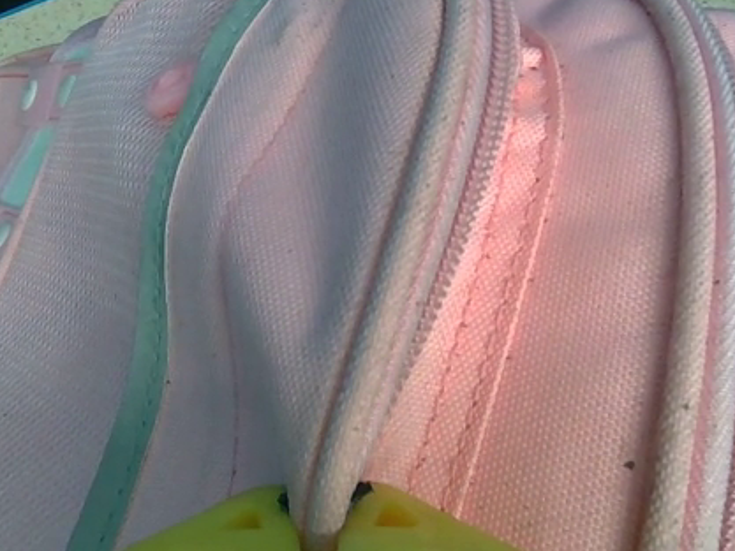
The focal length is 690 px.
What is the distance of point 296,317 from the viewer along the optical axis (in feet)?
0.30

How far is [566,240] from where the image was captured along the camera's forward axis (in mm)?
109

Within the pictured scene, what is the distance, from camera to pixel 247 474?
0.315 feet

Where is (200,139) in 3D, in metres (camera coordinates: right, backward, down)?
(-0.029, -0.118, -0.024)

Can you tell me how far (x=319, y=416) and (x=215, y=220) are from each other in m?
0.04

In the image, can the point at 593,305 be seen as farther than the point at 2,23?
No

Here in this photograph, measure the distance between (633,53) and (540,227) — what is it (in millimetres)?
37

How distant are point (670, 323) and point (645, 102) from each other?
0.04 metres

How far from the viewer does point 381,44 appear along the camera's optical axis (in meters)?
0.10

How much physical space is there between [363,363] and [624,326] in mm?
41

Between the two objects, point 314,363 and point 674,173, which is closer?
point 314,363

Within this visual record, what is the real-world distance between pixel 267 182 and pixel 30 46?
39.4cm

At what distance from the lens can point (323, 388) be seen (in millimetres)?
84

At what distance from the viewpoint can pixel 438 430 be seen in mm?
95

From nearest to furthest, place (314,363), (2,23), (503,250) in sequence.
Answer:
1. (314,363)
2. (503,250)
3. (2,23)

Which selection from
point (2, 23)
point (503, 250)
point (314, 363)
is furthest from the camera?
point (2, 23)

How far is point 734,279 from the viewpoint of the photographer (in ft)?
0.32

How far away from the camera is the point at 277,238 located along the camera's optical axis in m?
0.10

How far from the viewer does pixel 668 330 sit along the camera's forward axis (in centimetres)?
9.9

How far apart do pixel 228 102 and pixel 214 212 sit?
0.068 ft

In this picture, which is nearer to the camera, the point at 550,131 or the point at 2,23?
the point at 550,131

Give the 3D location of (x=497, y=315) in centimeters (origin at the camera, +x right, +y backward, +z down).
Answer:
(1.9, -10.4, 0.6)

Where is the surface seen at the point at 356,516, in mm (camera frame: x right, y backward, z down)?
(-1, -79, 28)
